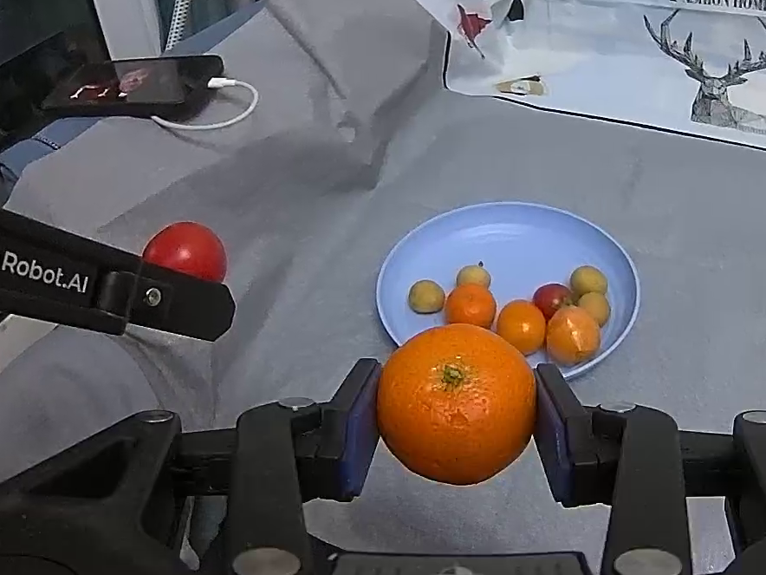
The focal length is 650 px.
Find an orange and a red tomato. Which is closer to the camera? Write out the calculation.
Orange: at (457, 392), depth ~ 12.1 cm
Red tomato: at (187, 247), depth ~ 19.3 cm
Comparison: 12.1 < 19.3
Closer: orange
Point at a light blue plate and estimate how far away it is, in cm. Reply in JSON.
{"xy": [529, 247], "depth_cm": 53.6}
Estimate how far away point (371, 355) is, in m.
0.462
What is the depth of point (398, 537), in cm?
35.8
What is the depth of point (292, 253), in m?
0.537
